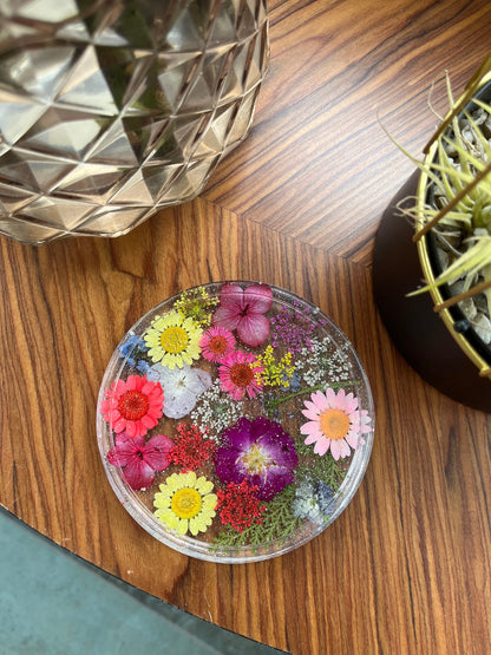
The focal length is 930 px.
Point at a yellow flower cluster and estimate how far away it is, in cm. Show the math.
Location: (196, 305)
Edge pixels: (176, 301), (214, 309)
Apparent span = sqrt((214 - 176)**2 + (309 - 301)**2) = 39 px
True span ~ 1.4 cm
Distance = focal length * true span / apparent span = 930 * 1.4 / 39 = 33.4 cm
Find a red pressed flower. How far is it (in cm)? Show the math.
Location: (141, 458)
Edge pixels: (107, 460), (168, 454)
Apparent span = sqrt((168 - 107)**2 + (460 - 454)**2) = 61 px
True span ~ 2.2 cm
Distance = focal length * true span / apparent span = 930 * 2.2 / 61 = 33.5 cm
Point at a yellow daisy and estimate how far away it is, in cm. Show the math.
Location: (185, 503)
Edge pixels: (161, 484), (210, 522)
Apparent span = sqrt((210 - 161)**2 + (522 - 484)**2) = 62 px
True span ~ 2.3 cm
Distance = focal length * true span / apparent span = 930 * 2.3 / 62 = 34.5 cm
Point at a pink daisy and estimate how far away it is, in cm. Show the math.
Location: (334, 423)
Edge pixels: (311, 395), (357, 447)
Apparent span = sqrt((357 - 311)**2 + (447 - 395)**2) = 69 px
True span ~ 2.5 cm
Distance = focal length * true span / apparent span = 930 * 2.5 / 69 = 33.7 cm
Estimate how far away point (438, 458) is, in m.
0.338
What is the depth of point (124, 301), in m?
0.342
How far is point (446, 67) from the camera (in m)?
0.348
